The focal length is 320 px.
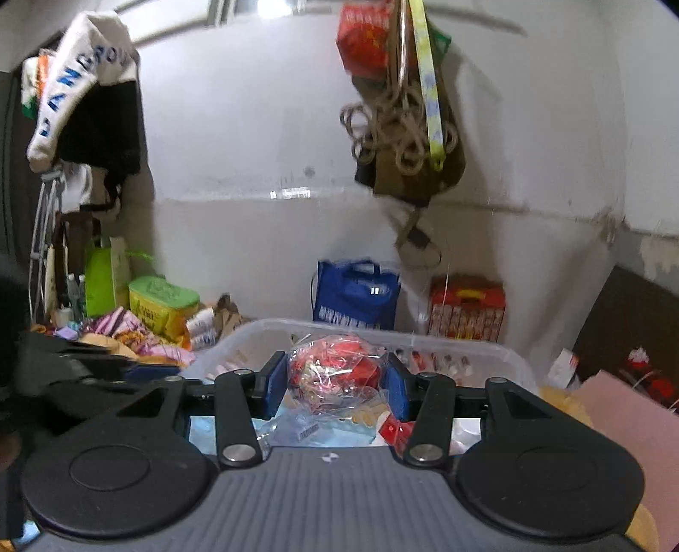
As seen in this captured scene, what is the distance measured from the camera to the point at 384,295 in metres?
0.92

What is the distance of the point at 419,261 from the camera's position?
101.7 cm

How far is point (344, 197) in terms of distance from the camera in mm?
996

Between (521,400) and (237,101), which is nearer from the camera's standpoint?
(521,400)

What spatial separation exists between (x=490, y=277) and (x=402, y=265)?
12.44 inches

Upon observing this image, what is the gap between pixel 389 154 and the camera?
0.73 meters

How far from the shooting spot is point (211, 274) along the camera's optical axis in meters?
1.12

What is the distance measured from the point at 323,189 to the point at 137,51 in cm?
106.7

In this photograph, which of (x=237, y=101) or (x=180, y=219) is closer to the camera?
(x=237, y=101)

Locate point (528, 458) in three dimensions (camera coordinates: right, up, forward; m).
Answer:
(0.038, -0.036, 0.047)

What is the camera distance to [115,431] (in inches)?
2.04

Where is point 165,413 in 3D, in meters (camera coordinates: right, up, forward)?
(-0.043, -0.034, 0.065)

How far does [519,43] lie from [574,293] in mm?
945

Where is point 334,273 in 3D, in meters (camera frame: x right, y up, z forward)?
(-0.016, 0.009, 0.979)

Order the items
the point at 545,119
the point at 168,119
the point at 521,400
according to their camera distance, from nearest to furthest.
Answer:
the point at 521,400 → the point at 545,119 → the point at 168,119

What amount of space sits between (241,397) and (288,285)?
102.4 cm

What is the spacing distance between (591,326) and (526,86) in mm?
899

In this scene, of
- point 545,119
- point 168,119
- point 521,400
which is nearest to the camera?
point 521,400

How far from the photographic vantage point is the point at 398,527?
0.04 metres

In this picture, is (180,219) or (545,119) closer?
(545,119)

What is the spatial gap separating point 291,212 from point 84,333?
87.7 cm

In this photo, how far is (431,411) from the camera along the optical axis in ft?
0.24

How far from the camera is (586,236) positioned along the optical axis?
90.7 cm
